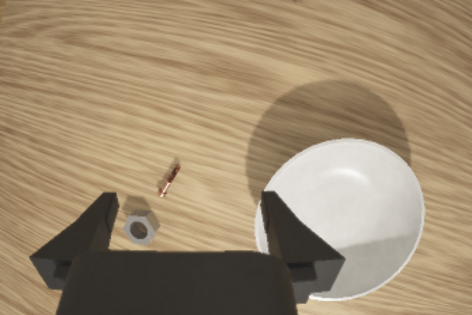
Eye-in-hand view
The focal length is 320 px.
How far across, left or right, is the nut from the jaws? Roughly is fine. 7 centimetres to the left
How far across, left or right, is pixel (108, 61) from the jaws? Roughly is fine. 9 centimetres to the left
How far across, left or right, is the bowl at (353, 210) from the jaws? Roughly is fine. 15 centimetres to the right
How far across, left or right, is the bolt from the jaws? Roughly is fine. 3 centimetres to the left
